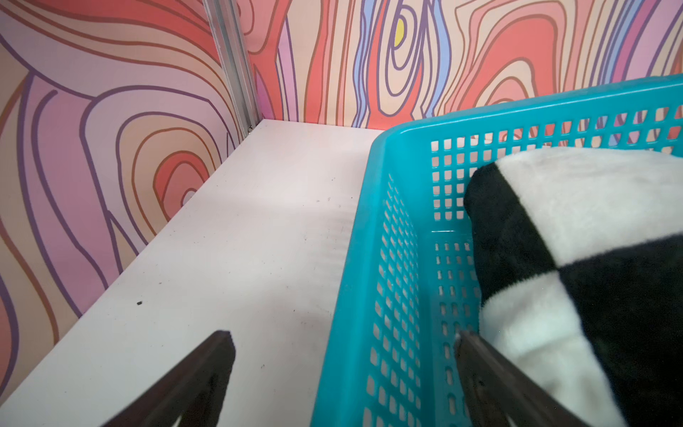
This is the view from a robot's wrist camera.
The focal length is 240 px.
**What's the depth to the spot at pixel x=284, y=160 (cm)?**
35.4 centimeters.

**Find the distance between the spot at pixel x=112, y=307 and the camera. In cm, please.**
The depth is 20.0 centimeters.

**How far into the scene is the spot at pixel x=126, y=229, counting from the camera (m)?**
That's 0.260 meters.

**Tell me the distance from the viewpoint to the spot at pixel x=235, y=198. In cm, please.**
It's about 29.5 centimeters away.

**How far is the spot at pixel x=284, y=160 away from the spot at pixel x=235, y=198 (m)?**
I get 0.093 meters.

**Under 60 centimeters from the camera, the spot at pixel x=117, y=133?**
Yep

